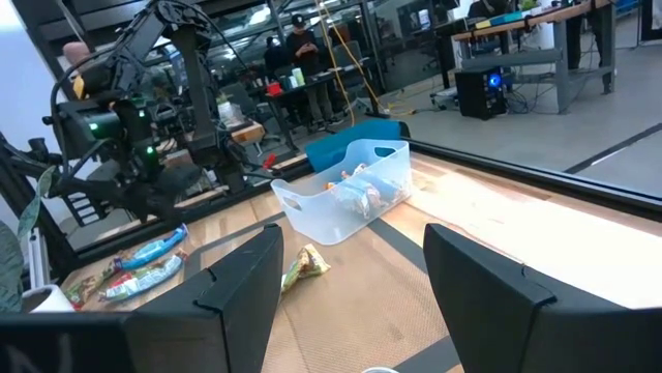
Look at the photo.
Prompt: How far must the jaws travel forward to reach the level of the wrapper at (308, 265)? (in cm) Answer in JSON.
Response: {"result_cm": 25.6}

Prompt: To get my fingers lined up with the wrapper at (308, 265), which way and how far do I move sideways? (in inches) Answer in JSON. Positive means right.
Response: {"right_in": -1.4}

